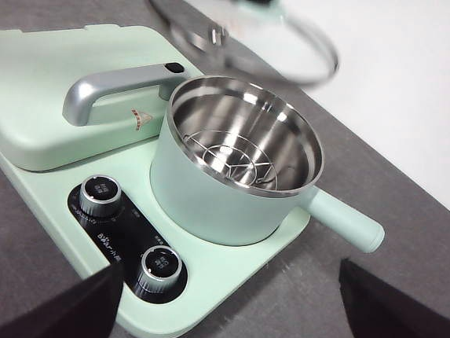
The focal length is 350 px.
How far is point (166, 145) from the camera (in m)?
0.31
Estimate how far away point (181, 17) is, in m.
0.76
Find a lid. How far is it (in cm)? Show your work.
Location: (285, 41)
Endpoints: (171, 31), (334, 48)
Size in the image = sqrt((334 - 171)**2 + (48 - 31)**2) = 164 px
Real size ~ 31.9 cm
Depth = focal length * real size / size in the image = 350 * 31.9 / 164 = 68.1 cm
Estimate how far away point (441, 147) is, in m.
0.62
